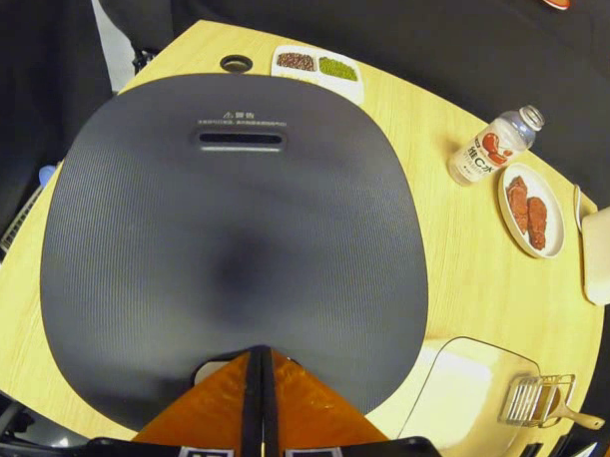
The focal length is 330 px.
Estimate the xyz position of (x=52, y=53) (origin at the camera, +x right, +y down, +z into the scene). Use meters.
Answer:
(-0.649, -0.553, 0.527)

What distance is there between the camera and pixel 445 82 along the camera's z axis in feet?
1.694

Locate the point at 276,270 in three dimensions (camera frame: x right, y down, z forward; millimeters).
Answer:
(-15, 25, 165)

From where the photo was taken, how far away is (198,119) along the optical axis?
0.595ft

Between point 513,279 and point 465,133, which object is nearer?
point 513,279

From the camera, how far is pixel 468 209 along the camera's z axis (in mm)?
463

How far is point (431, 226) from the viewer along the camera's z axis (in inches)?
16.85

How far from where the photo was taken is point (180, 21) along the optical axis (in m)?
0.679

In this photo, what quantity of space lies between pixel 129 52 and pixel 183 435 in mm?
1176

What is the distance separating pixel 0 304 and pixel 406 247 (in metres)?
0.470

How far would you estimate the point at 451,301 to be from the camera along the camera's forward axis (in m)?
0.385

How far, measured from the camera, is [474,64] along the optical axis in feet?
1.479

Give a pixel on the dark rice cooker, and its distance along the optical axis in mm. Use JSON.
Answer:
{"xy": [235, 238], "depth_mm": 165}

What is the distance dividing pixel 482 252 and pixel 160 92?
470 mm

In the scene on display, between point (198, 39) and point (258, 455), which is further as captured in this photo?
point (198, 39)

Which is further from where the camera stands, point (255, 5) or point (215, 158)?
point (255, 5)

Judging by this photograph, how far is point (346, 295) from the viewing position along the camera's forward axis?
17.1 centimetres

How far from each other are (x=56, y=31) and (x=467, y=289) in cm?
110.6

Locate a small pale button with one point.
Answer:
[212, 367]
